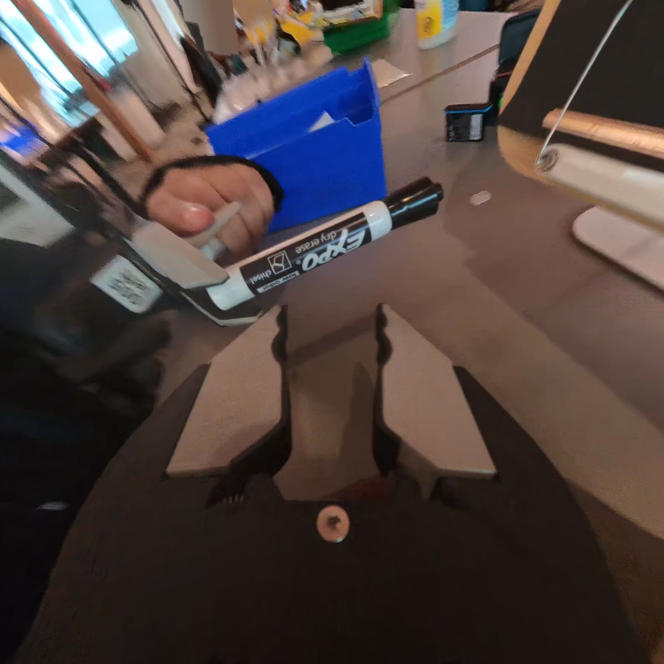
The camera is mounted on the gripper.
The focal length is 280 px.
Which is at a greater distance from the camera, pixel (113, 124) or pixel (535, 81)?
pixel (113, 124)
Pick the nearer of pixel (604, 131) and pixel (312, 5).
pixel (604, 131)
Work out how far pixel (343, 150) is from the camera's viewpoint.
about 0.304 m
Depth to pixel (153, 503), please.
about 0.056 m
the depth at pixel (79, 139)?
about 1.917 m
